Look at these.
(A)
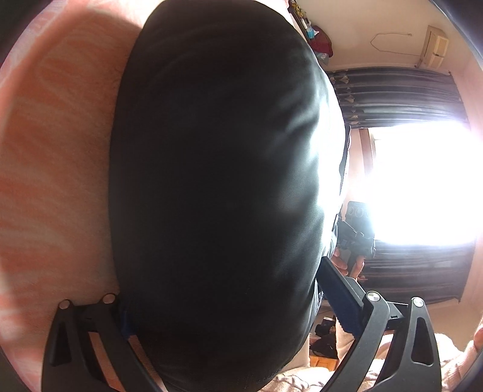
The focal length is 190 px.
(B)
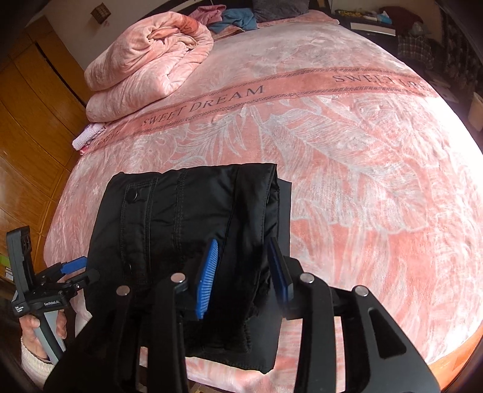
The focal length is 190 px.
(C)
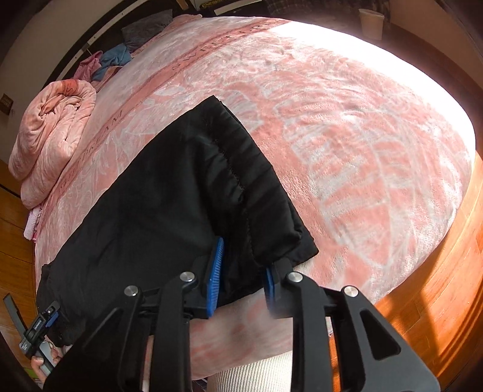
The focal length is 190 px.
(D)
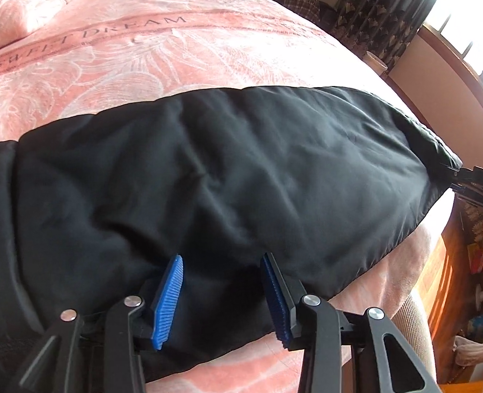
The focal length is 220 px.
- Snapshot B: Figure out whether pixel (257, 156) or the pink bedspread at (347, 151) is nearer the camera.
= pink bedspread at (347, 151)
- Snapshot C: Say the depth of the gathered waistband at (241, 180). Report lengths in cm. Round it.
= 14
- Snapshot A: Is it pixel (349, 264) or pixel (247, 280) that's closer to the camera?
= pixel (247, 280)
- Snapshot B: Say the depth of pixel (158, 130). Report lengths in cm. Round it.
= 45
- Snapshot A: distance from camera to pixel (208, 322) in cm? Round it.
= 7
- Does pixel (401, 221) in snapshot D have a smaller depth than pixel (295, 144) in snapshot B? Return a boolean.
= true
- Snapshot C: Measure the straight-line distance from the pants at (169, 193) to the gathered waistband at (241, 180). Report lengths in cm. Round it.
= 7
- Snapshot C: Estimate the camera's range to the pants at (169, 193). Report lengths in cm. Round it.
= 16
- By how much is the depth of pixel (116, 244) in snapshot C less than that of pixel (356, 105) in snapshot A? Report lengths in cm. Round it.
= 163
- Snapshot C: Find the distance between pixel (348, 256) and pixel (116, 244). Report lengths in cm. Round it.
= 23
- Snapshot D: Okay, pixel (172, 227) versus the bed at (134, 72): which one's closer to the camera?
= pixel (172, 227)
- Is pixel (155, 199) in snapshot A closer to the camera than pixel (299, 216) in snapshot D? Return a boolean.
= true
